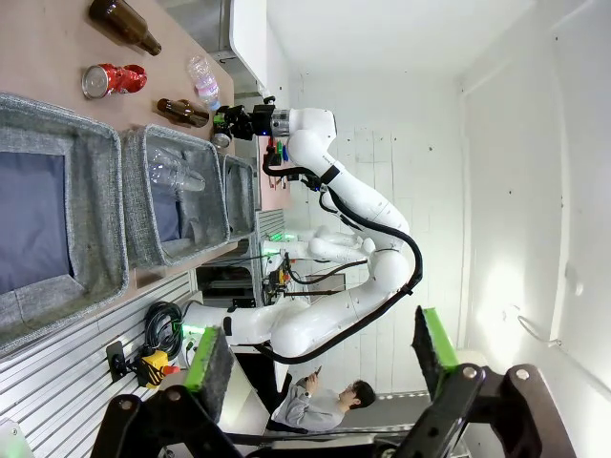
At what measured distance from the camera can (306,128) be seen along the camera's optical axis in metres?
0.88

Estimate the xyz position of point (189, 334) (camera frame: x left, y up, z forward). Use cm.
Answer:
(34.1, -29.4, 95.1)

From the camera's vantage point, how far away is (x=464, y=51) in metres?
2.44

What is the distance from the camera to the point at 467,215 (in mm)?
3159

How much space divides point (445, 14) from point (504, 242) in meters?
1.85

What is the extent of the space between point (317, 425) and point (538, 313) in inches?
73.63

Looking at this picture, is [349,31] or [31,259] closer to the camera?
[31,259]

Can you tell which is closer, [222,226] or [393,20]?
[222,226]

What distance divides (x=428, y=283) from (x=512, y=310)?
98.3 cm

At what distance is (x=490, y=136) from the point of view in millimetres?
2614

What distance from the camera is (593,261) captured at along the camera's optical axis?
4.982ft

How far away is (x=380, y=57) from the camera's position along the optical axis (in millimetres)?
2715

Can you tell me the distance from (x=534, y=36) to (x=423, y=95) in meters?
1.39

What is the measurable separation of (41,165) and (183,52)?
54.1 cm

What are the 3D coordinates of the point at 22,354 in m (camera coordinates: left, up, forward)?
(0.450, -0.191, 0.393)

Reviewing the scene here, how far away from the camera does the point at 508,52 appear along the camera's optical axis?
207.5 centimetres

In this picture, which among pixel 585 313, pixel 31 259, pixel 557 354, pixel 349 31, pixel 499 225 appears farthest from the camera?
pixel 499 225

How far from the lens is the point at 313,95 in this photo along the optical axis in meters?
3.14

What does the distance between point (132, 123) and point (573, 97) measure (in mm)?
2248

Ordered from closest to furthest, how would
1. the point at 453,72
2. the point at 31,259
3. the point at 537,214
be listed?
the point at 31,259
the point at 537,214
the point at 453,72

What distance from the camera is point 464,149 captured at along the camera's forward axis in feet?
10.11

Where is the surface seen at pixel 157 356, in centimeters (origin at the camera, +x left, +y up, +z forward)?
(36.2, -29.7, 75.6)

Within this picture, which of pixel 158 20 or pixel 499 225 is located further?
pixel 499 225
